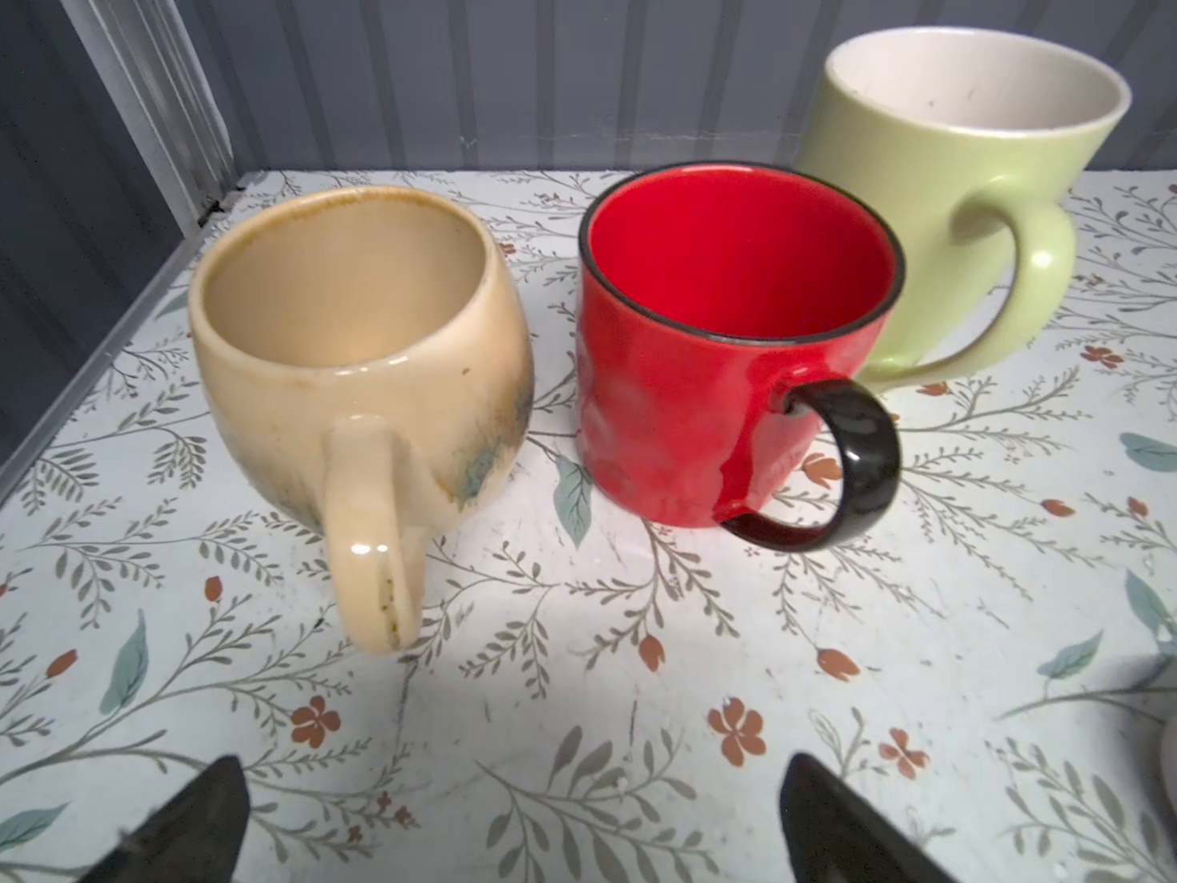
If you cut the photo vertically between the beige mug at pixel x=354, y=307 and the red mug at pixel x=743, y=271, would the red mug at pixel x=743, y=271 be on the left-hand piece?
no
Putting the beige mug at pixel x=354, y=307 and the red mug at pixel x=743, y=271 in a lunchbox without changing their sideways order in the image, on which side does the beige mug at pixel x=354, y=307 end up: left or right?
left
